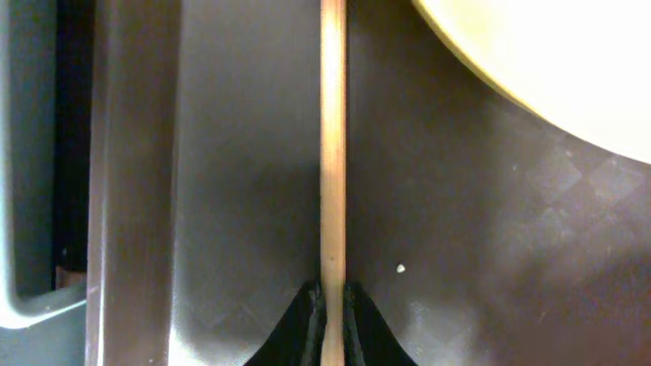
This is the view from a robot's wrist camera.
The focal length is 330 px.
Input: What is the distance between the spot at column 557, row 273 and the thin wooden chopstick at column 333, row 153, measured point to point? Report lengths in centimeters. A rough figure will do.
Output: 7 centimeters.
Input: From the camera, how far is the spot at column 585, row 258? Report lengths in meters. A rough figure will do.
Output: 0.09 meters.
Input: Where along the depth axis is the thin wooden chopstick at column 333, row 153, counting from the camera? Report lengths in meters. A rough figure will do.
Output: 0.09 meters.
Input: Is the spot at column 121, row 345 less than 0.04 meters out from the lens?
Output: No.
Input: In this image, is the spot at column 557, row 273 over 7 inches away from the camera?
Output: No.
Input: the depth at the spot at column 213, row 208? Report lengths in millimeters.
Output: 96 millimeters.
